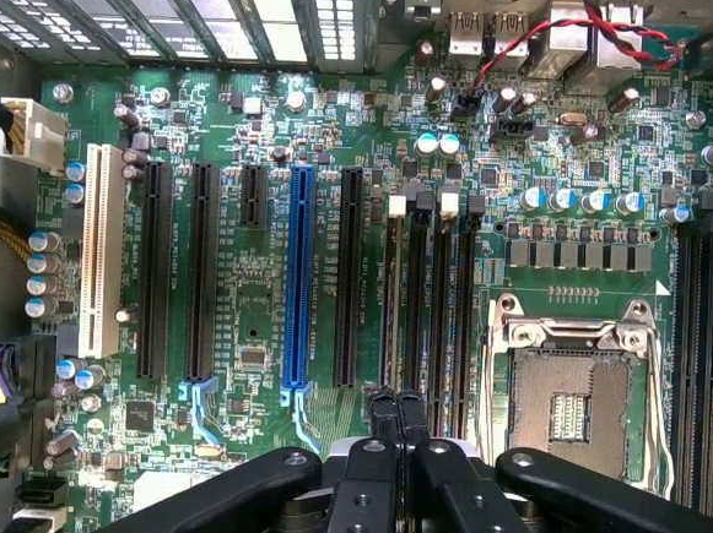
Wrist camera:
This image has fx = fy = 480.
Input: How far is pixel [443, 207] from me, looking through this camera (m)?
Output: 0.185 m
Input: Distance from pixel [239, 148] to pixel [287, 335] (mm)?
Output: 81 mm
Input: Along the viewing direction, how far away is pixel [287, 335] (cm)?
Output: 19.7 cm
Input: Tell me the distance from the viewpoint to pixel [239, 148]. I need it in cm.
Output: 20.6 cm
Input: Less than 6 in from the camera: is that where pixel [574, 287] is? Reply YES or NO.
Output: NO
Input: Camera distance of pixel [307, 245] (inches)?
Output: 7.8 in
